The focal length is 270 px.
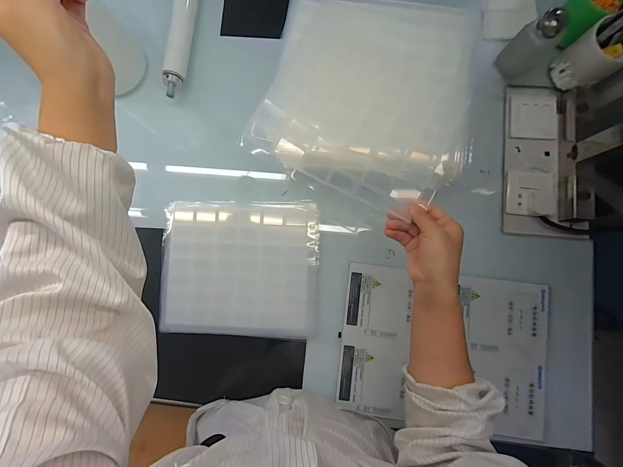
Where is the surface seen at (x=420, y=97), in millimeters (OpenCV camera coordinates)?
(162, -201, 403)

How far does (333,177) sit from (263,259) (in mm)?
213

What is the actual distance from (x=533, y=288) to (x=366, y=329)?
317mm

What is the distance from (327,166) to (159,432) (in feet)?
3.13

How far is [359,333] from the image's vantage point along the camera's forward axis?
0.51 meters

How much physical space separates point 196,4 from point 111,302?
650 millimetres

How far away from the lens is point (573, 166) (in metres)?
0.53

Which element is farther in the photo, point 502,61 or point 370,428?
point 502,61

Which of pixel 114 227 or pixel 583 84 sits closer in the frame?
pixel 114 227

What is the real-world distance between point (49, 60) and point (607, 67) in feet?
2.56

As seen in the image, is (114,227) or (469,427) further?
(469,427)

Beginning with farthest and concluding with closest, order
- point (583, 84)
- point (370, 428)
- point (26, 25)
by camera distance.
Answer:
point (583, 84), point (370, 428), point (26, 25)

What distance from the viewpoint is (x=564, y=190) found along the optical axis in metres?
0.53

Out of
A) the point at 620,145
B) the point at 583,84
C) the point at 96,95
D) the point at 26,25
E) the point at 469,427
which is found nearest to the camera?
the point at 26,25

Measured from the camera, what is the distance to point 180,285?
50.3 cm

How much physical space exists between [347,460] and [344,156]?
34.2 cm

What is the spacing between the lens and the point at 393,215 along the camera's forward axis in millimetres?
367

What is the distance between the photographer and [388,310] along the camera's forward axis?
513mm

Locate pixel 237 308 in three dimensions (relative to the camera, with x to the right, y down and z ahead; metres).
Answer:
(-0.134, 0.137, 0.500)

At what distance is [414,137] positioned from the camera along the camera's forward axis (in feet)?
1.29

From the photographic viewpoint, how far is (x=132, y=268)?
10.75 inches

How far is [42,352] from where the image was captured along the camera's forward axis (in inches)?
7.56

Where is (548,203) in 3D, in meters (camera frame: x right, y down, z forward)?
(0.449, -0.056, 0.519)
